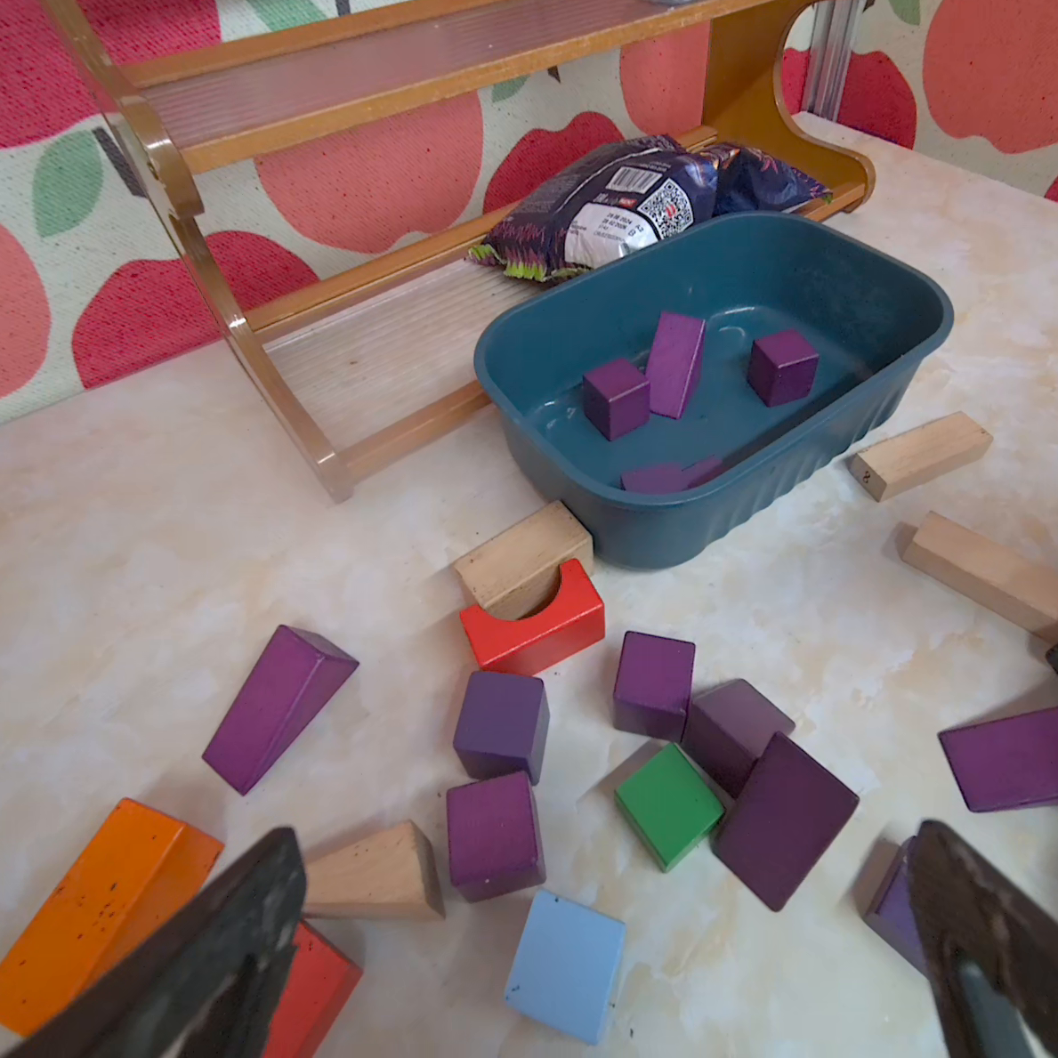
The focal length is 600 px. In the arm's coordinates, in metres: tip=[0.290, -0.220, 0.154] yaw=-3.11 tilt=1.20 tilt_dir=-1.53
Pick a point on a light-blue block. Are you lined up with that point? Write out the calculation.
Light-blue block: at (564, 950)
Spot straight below the gripper: (611, 959)
Gap right in the picture ≈ -0.015 m
Gap up in the picture ≈ 0.001 m
Picture right, in the arm's axes = (cos(yaw), sin(yaw)) = (cos(-3.11), sin(-3.11)) = (-1.000, -0.032)
Picture up, in the arm's axes = (-sin(yaw), cos(yaw)) = (0.032, -1.000)
Move = gap right × picture right + gap up × picture up = -0.015 × (-1.000, -0.032) + 0.001 × (0.032, -1.000) = (0.015, -0.001) m
New position = tip + move = (0.290, -0.220) + (0.015, -0.001) = (0.305, -0.221) m
Distance to move = √(0.015² + (-0.001)²) = 0.015 m
Lined up (within 0.02 m)? 0.015 < 0.02, so yes
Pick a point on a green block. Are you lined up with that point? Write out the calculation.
Green block: at (670, 805)
Spot straight below the gripper: (611, 959)
Gap right in the picture ≈ 0.021 m
Gap up in the picture ≈ 0.044 m
Picture right, in the arm's axes = (cos(yaw), sin(yaw)) = (cos(-3.11), sin(-3.11)) = (-1.000, -0.032)
Picture up, in the arm's axes = (-sin(yaw), cos(yaw)) = (0.032, -1.000)
Move = gap right × picture right + gap up × picture up = 0.021 × (-1.000, -0.032) + 0.044 × (0.032, -1.000) = (-0.020, -0.045) m
New position = tip + move = (0.290, -0.220) + (-0.020, -0.045) = (0.270, -0.265) m
Distance to move = √((-0.020)² + (-0.045)²) = 0.049 m
Lined up (within 0.02 m)? 0.049 ≥ 0.02, so no
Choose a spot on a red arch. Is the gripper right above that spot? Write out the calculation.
Red arch: at (529, 629)
Spot straight below the gripper: (611, 959)
Gap right in the picture ≈ -0.033 m
Gap up in the picture ≈ 0.107 m
Picture right, in the arm's axes = (cos(yaw), sin(yaw)) = (cos(-3.11), sin(-3.11)) = (-1.000, -0.032)
Picture up, in the arm's axes = (-sin(yaw), cos(yaw)) = (0.032, -1.000)
Move = gap right × picture right + gap up × picture up = -0.033 × (-1.000, -0.032) + 0.107 × (0.032, -1.000) = (0.036, -0.106) m
New position = tip + move = (0.290, -0.220) + (0.036, -0.106) = (0.326, -0.326) m
Distance to move = √(0.036² + (-0.106)²) = 0.112 m
Lined up (within 0.02 m)? 0.112 ≥ 0.02, so no
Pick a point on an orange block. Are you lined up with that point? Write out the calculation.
Orange block: at (103, 901)
Spot straight below the gripper: (611, 959)
Gap right in the picture ≈ -0.165 m
Gap up in the picture ≈ 0.015 m
Picture right, in the arm's axes = (cos(yaw), sin(yaw)) = (cos(-3.11), sin(-3.11)) = (-1.000, -0.032)
Picture up, in the arm's axes = (-sin(yaw), cos(yaw)) = (0.032, -1.000)
Move = gap right × picture right + gap up × picture up = -0.165 × (-1.000, -0.032) + 0.015 × (0.032, -1.000) = (0.165, -0.010) m
New position = tip + move = (0.290, -0.220) + (0.165, -0.010) = (0.455, -0.230) m
Distance to move = √(0.165² + (-0.010)²) = 0.165 m
Lined up (within 0.02 m)? 0.165 ≥ 0.02, so no
